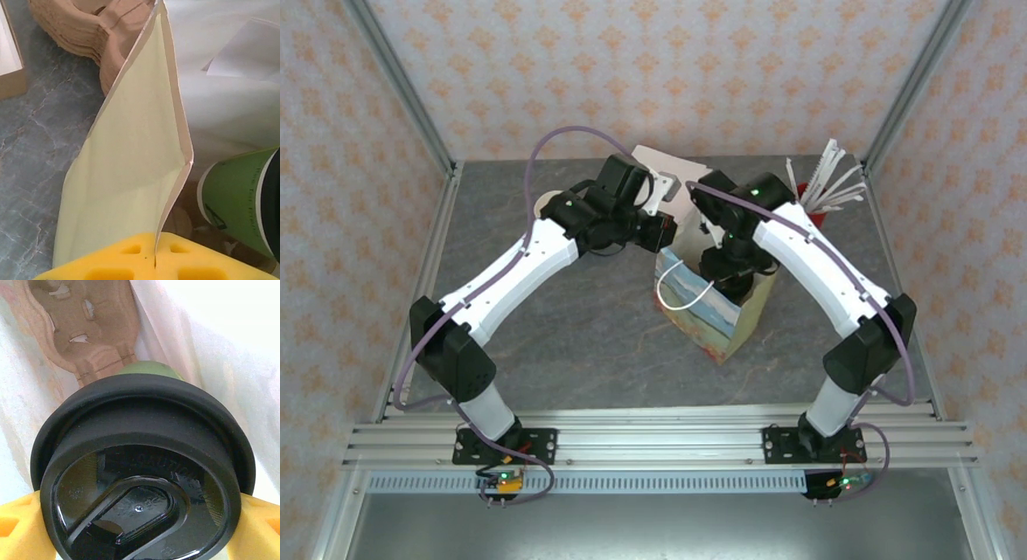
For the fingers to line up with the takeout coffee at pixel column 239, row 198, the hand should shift 54 millimetres to the right.
